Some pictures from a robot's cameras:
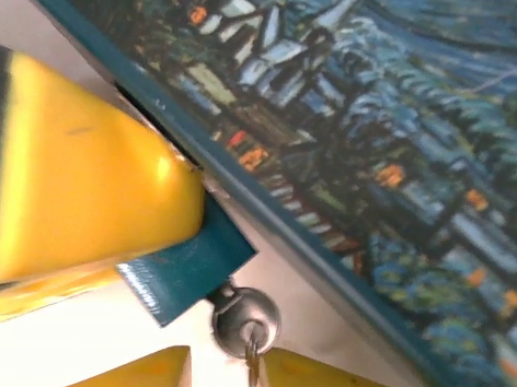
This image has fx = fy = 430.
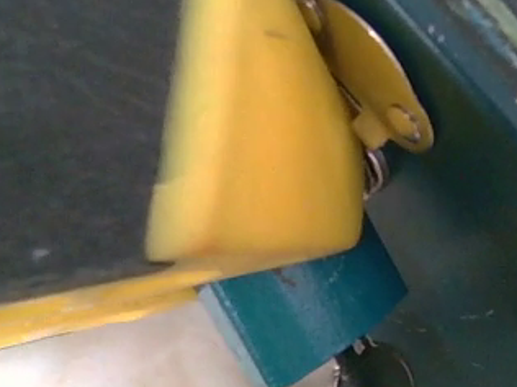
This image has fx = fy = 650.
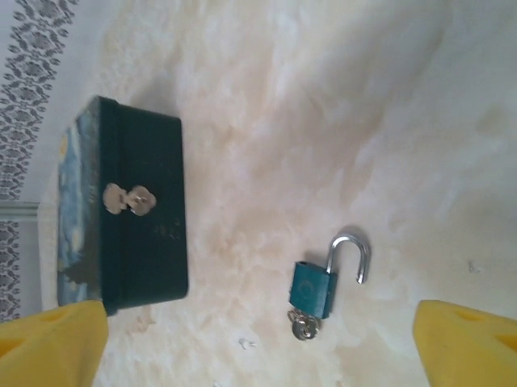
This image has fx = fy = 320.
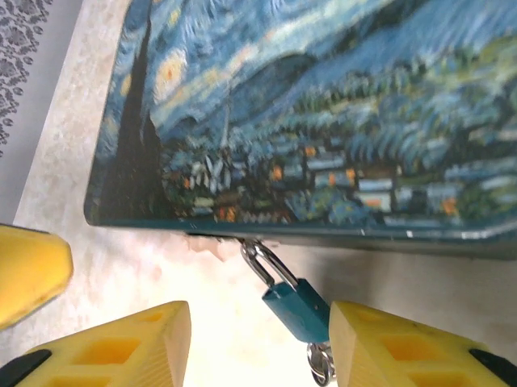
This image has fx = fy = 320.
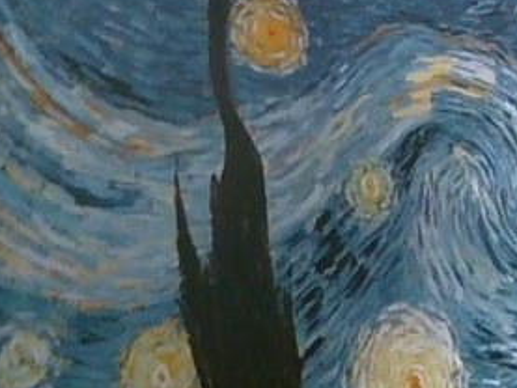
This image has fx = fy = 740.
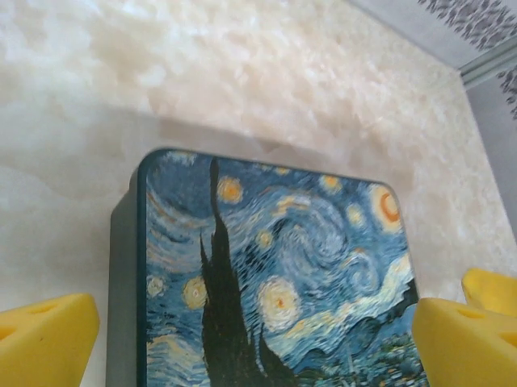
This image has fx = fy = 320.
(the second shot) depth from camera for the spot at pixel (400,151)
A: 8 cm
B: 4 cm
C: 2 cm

A

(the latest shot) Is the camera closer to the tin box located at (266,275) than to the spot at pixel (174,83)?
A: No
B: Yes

B

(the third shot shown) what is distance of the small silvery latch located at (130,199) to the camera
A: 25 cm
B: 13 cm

A

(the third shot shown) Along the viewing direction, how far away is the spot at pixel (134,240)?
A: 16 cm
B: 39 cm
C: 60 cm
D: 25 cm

D

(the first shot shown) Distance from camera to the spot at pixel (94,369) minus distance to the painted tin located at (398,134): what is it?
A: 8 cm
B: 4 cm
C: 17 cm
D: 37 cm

A

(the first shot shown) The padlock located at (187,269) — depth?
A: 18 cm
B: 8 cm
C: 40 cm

B

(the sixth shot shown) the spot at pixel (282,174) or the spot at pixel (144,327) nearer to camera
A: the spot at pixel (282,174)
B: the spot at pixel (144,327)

B

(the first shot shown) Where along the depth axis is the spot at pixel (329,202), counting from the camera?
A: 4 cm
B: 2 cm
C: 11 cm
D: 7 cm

D

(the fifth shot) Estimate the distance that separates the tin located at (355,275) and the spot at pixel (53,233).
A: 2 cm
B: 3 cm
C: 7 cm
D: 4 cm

D

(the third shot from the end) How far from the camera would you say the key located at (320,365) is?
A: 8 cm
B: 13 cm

B

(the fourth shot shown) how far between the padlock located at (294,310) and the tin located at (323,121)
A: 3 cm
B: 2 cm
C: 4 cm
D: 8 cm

D

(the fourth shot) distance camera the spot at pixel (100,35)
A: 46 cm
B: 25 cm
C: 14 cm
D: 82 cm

A

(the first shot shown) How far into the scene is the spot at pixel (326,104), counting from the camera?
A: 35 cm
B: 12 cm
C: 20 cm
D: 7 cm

D

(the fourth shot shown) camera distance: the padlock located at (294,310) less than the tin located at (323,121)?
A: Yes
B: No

B

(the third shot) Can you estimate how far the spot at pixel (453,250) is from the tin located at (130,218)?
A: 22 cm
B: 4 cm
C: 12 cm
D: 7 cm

A

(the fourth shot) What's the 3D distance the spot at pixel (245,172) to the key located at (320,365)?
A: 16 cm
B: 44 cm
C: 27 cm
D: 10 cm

D

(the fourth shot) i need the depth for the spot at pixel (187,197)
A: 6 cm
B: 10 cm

B

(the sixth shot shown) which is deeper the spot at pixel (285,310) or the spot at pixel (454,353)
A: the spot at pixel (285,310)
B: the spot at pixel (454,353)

A

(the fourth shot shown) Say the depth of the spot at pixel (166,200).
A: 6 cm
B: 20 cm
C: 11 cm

C

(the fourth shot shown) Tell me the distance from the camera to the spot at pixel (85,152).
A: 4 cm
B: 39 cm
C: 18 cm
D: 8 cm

B

